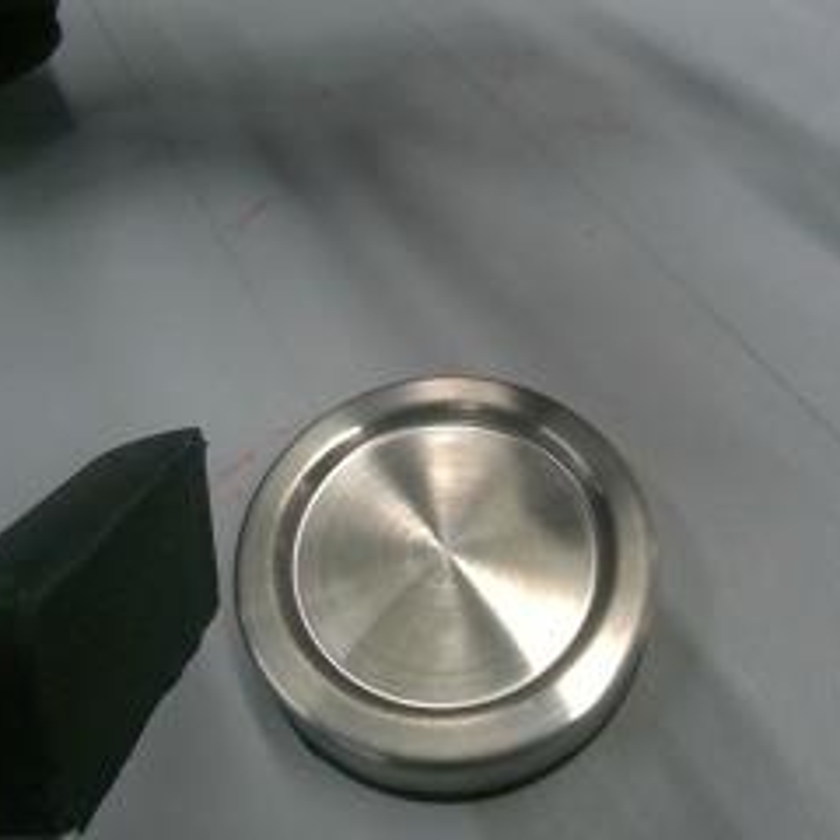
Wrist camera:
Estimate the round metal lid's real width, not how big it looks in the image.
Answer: 6.9 cm
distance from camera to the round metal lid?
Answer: 12.5 cm
